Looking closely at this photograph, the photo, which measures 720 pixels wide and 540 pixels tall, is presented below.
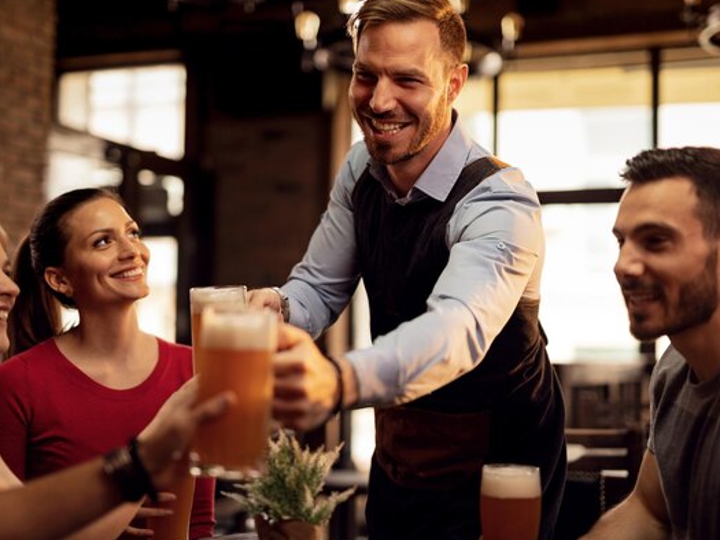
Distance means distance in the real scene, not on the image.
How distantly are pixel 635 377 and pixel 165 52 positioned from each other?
5.02 m

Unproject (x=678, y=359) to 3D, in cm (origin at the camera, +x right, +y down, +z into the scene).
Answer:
(57, 16, 179)

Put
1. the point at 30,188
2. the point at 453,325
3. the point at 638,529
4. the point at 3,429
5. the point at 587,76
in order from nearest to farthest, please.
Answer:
the point at 453,325 < the point at 638,529 < the point at 3,429 < the point at 30,188 < the point at 587,76

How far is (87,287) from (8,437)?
1.37 ft

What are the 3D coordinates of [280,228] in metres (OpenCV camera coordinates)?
(-0.63, -0.33, 7.87)

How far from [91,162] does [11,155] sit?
0.94 metres

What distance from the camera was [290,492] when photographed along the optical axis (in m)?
1.69

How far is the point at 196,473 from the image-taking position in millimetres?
1236

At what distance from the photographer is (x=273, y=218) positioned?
7912 mm

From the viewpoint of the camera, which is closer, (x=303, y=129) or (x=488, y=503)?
(x=488, y=503)

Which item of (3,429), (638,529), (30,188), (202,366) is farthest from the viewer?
(30,188)

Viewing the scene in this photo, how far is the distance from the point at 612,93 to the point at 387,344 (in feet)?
19.9

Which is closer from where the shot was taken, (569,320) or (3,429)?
(3,429)

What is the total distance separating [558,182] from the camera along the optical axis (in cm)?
703

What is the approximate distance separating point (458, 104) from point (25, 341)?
17.1ft

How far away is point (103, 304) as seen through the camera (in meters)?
2.48

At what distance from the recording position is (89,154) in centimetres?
671

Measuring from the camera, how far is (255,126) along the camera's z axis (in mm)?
8044

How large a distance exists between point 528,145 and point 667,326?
18.6 ft

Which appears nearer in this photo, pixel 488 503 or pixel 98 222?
pixel 488 503

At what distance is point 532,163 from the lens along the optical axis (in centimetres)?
713

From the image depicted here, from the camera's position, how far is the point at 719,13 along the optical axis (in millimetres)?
3367

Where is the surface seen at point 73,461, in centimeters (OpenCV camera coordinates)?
(-67, 45, 231)
